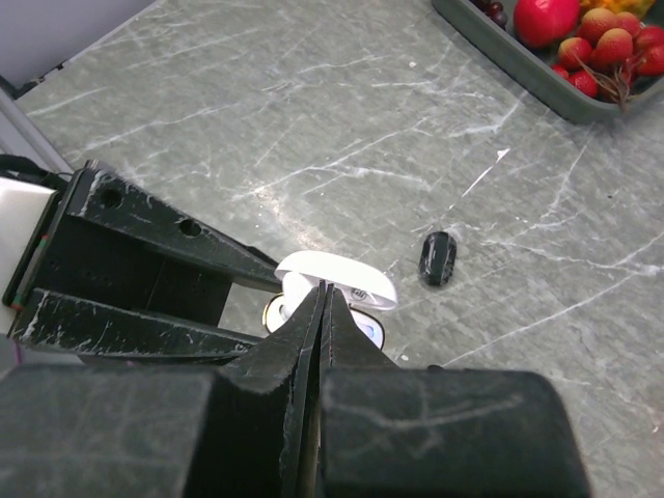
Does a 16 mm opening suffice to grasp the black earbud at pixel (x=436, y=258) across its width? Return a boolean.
false
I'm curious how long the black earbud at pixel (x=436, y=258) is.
6.5 cm
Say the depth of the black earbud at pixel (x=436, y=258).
47.1 cm
